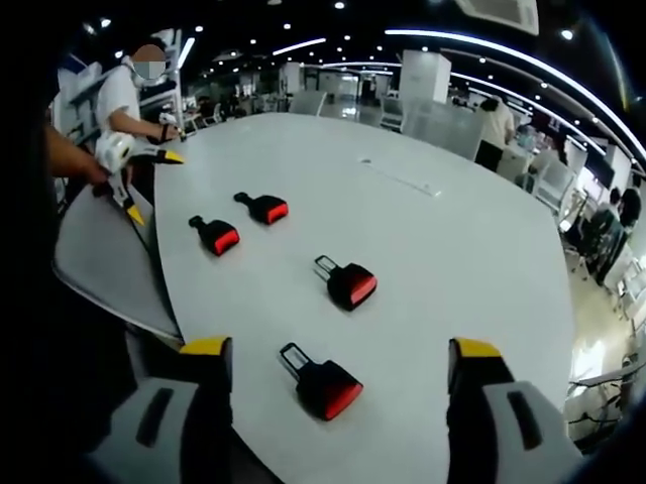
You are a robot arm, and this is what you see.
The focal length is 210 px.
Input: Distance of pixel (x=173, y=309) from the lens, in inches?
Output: 9.0
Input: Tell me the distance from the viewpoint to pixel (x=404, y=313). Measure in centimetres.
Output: 24.8
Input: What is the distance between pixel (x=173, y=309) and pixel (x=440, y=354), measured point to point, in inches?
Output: 13.8
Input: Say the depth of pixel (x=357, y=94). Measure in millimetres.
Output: 4935
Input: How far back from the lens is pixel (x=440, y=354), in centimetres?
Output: 20.4
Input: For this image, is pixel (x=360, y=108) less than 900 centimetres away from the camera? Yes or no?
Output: yes
